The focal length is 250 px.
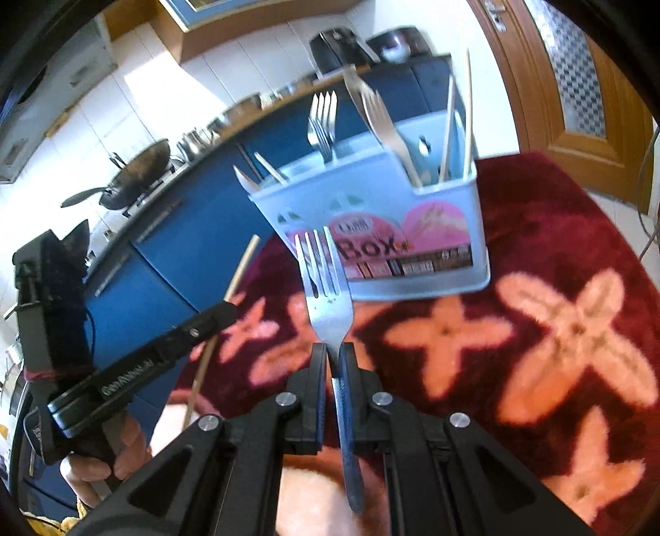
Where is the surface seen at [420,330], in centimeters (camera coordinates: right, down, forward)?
(7.3, 3.6, 19.6)

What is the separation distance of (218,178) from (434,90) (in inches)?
42.28

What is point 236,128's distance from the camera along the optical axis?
20.89 inches

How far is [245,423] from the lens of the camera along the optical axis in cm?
6.9

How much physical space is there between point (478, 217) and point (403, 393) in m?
0.139

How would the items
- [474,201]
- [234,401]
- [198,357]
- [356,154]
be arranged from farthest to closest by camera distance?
1. [198,357]
2. [234,401]
3. [356,154]
4. [474,201]

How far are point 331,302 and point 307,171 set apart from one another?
6.38 inches

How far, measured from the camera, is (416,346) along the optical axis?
187mm

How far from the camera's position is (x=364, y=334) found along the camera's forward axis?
22.2 centimetres

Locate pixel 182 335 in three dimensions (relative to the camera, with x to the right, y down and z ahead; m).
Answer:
(-0.092, 0.030, 0.136)

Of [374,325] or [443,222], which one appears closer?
[443,222]

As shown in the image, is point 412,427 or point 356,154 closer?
point 412,427

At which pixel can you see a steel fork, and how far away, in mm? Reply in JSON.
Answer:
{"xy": [326, 297], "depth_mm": 140}

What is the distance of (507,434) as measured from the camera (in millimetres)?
106

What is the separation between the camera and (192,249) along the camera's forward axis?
0.595m

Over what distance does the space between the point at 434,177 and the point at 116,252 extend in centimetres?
69.4

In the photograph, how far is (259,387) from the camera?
0.749ft

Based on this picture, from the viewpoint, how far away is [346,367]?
101 millimetres
